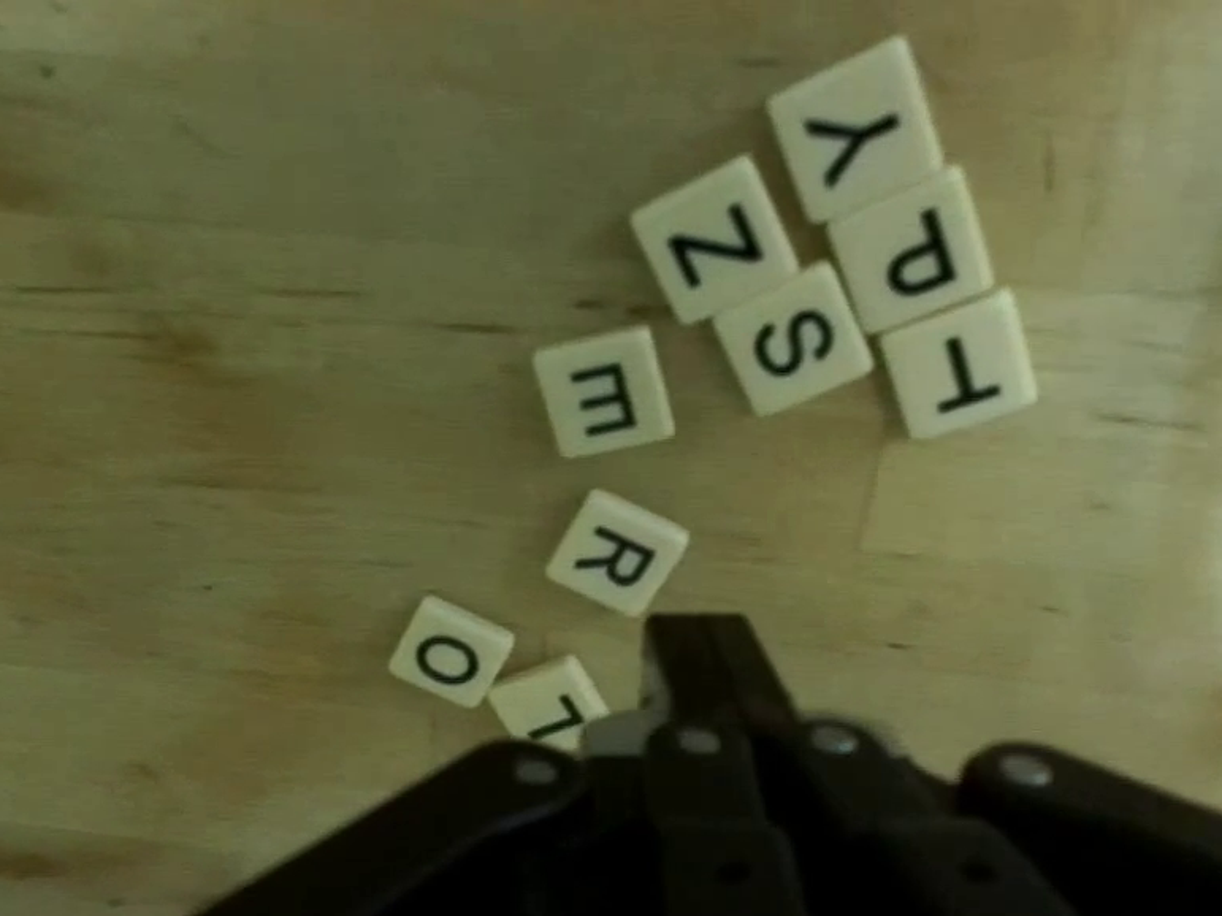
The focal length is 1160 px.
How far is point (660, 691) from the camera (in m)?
0.146
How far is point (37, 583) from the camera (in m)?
0.226
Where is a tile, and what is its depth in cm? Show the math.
Location: (707, 227)
Edges: (653, 271), (776, 213)
Apparent size = √((776 − 653)² + (271 − 213)²) = 136 px
Real size ≈ 1.9 cm
Distance = focal length × real size / apparent size = 1160 × 1.9 / 136 = 16.2 cm
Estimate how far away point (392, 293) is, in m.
0.183
